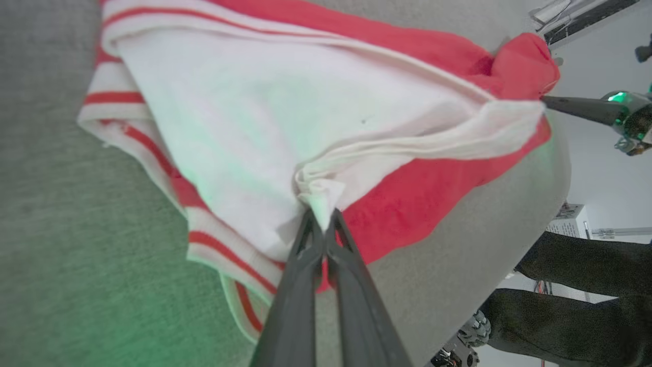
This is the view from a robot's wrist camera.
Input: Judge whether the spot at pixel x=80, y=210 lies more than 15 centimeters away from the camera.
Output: No
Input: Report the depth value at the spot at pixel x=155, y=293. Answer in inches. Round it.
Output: Approx. 4 inches
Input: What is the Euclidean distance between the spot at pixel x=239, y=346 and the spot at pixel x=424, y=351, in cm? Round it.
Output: Approx. 14 centimeters
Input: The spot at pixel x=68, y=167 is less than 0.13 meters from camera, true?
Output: Yes
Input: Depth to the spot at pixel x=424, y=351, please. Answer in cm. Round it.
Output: Approx. 18 centimeters
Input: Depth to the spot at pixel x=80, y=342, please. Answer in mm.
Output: Approx. 83 millimeters
